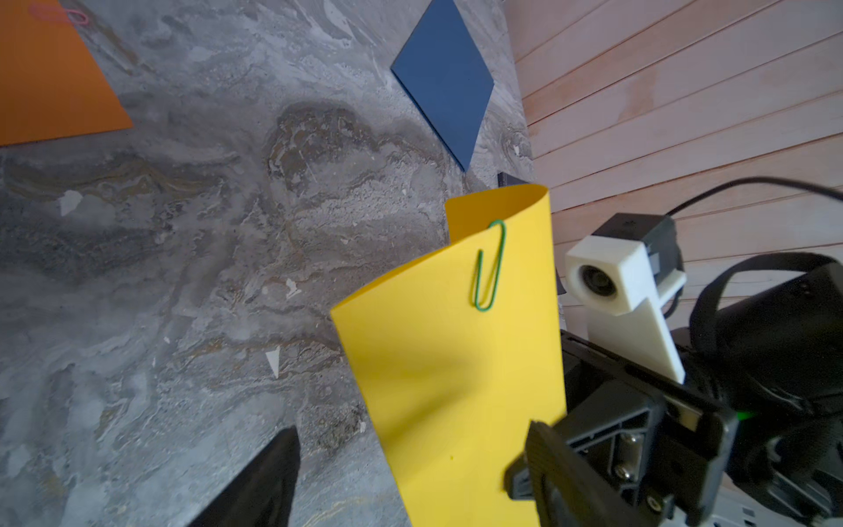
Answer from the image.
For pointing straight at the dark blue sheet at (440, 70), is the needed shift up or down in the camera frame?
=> up
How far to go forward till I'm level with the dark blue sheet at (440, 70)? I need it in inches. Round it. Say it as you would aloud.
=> fifteen inches
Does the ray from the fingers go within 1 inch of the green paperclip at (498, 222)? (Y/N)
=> N
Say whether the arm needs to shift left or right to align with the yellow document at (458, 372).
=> right
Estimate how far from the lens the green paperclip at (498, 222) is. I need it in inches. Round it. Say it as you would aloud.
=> four inches
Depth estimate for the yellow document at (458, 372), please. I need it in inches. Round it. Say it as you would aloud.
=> four inches
